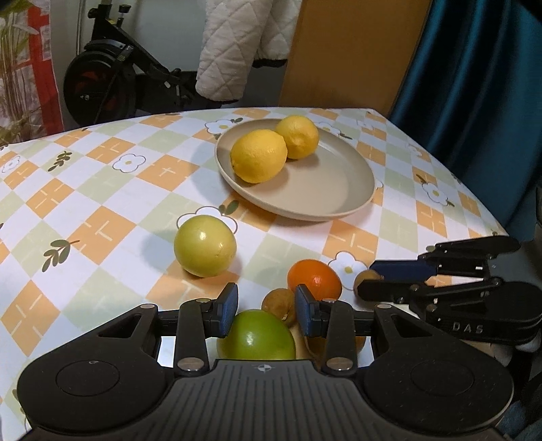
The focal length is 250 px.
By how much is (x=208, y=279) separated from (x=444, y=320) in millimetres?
175

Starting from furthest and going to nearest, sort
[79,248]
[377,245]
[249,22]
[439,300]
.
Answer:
[249,22]
[377,245]
[79,248]
[439,300]

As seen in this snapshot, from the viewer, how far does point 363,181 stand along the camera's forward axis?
0.978ft

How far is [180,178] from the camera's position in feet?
0.896

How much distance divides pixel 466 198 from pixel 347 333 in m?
0.480

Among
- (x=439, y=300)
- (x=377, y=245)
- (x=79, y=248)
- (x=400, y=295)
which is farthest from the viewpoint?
(x=377, y=245)

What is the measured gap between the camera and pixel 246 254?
0.222m

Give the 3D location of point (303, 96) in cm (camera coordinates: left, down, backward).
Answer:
(-10.5, -35.8, -60.9)

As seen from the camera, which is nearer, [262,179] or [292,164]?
[262,179]

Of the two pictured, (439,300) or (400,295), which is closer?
(439,300)

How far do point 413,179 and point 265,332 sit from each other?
0.364 meters

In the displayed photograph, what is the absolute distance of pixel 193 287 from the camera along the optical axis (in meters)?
0.193

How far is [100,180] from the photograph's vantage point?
251mm

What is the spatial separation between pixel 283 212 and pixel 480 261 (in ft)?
0.597

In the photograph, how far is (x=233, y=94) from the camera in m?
0.735

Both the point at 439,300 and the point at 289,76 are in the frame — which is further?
the point at 289,76

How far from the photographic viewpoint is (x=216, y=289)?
195 mm

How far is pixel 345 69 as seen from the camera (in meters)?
0.535

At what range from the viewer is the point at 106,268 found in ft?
0.610

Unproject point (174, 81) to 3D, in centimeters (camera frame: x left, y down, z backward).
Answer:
(30.2, -49.8, -70.9)

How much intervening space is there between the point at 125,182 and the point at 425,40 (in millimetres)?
736

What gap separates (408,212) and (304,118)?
0.607 ft

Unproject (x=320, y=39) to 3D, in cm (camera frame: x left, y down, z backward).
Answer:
(-13.8, -46.6, -48.1)
